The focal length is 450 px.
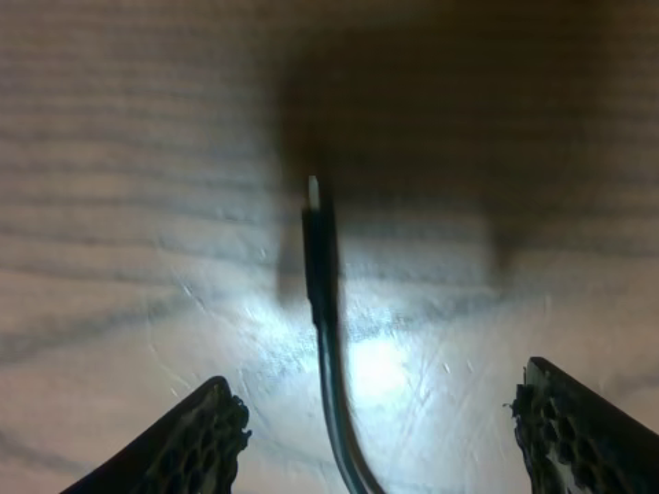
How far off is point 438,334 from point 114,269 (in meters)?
0.091

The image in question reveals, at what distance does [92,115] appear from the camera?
113mm

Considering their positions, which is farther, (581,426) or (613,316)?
(613,316)

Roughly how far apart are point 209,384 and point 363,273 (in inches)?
1.86

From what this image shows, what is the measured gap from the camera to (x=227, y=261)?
0.398 ft

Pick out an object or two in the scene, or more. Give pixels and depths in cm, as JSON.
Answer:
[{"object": "charger", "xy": [320, 276], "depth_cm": 12.0}]

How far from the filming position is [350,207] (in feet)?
0.371

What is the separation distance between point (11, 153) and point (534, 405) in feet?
0.444

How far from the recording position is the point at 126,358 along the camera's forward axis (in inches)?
5.32

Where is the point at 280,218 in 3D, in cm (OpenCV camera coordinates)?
(-1.2, -0.7, 11.6)

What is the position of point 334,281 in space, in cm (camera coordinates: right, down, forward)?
(0.2, 0.9, 12.0)

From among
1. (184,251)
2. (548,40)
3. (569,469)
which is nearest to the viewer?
(569,469)

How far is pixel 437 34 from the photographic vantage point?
0.098 m

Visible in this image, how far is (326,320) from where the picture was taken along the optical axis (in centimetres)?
12.4

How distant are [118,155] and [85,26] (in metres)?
0.030

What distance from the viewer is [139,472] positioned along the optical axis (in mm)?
65

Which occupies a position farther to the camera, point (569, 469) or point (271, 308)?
point (271, 308)

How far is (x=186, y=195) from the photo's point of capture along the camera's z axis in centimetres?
11.7
